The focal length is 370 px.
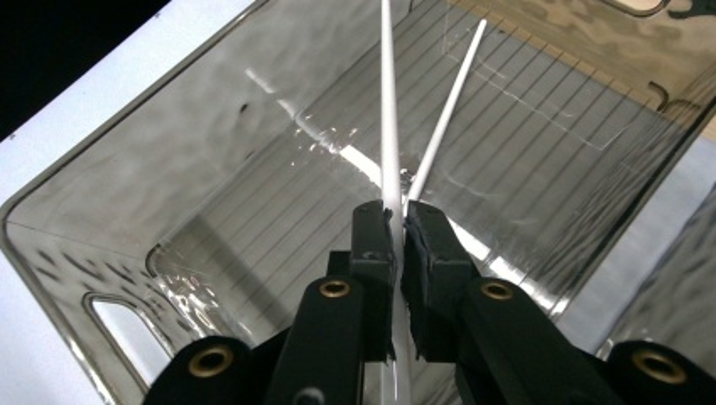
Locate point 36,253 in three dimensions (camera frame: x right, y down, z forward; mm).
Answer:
(-112, 18, 127)

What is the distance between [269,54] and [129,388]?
0.144 metres

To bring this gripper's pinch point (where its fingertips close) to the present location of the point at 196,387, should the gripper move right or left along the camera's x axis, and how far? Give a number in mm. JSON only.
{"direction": "left", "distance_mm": 31}

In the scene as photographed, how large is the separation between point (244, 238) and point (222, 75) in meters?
0.083

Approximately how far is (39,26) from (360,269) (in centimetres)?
31.3

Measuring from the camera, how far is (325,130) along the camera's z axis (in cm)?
21.0

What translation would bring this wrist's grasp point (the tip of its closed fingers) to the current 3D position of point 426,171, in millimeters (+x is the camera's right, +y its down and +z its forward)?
(27, -23, 79)

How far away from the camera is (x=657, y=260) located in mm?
165

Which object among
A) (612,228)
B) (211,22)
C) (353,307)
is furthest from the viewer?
(211,22)

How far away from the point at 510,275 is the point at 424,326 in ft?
0.368

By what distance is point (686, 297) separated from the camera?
0.520 feet

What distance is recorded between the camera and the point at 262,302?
0.598 ft

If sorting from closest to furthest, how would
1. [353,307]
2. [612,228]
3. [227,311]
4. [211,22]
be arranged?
[353,307]
[612,228]
[227,311]
[211,22]

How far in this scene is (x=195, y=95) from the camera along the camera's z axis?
0.156 metres

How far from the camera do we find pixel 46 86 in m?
0.253

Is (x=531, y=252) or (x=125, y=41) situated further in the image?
(x=125, y=41)

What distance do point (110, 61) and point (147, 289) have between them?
0.175m

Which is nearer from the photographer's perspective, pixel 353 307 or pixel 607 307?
pixel 353 307

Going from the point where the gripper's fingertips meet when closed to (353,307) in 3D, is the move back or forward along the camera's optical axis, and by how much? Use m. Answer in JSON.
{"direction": "back", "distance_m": 0.049}

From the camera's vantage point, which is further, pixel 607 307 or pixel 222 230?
pixel 222 230

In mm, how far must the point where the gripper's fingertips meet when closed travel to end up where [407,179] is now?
85

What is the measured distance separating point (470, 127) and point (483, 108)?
14 mm

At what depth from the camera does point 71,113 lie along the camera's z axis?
0.242 metres

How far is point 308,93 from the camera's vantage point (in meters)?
0.210

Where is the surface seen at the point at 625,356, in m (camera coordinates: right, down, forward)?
(0.040, 0.023, 0.054)

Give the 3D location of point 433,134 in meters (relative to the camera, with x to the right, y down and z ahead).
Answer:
(0.041, -0.037, 0.200)

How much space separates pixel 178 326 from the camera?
0.573ft
